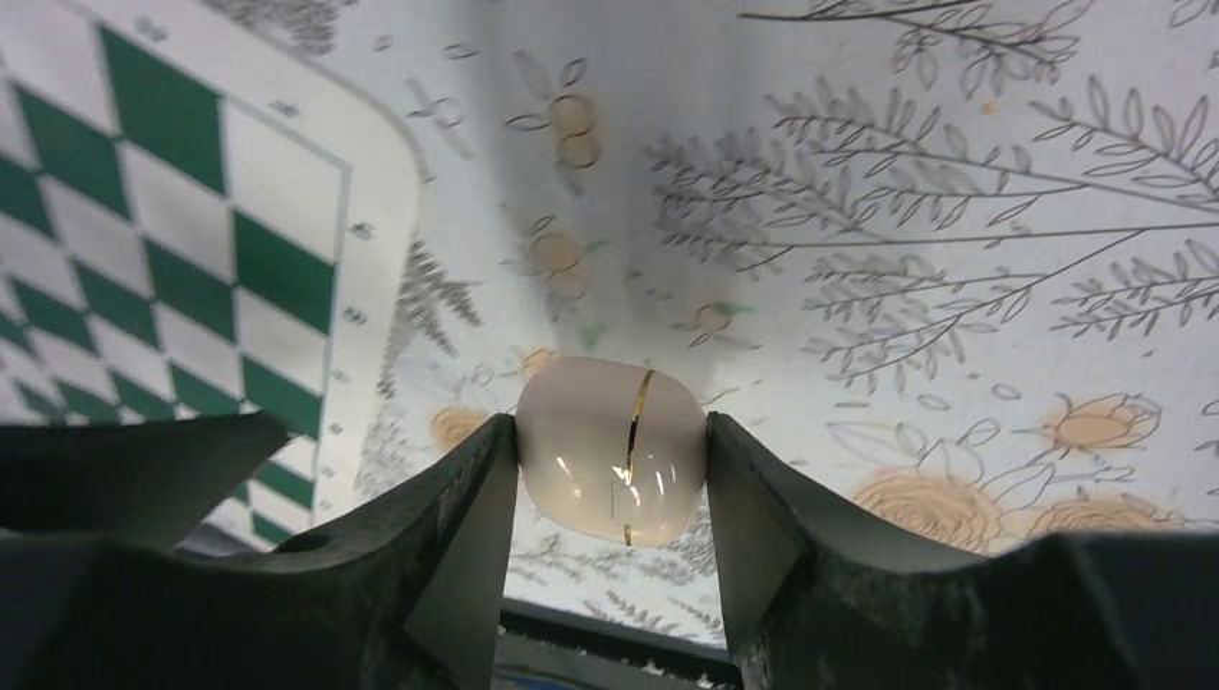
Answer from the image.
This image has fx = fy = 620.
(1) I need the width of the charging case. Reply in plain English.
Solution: My estimate is 4.1 cm.
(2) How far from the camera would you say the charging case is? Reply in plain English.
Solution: About 13.1 cm.
